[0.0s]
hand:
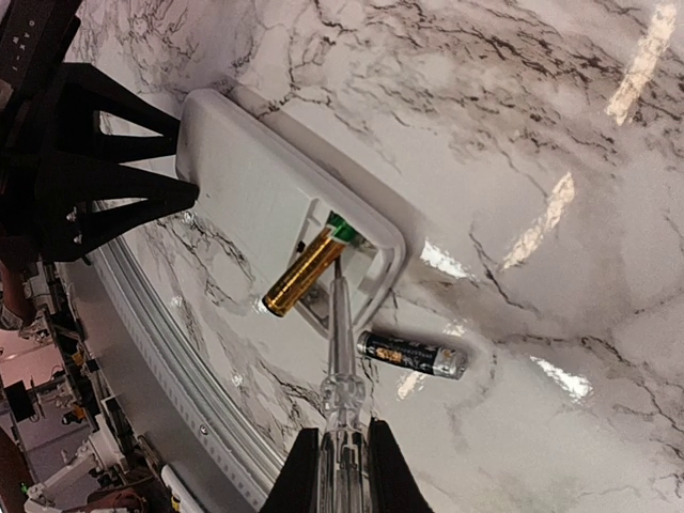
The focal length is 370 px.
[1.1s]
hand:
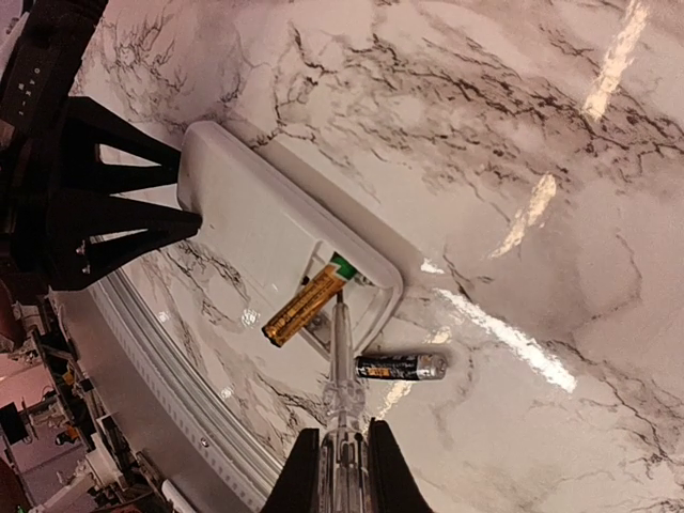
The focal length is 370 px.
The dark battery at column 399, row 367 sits 5.5 in from the camera.
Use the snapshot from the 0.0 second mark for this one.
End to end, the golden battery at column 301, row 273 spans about 1.6 in.
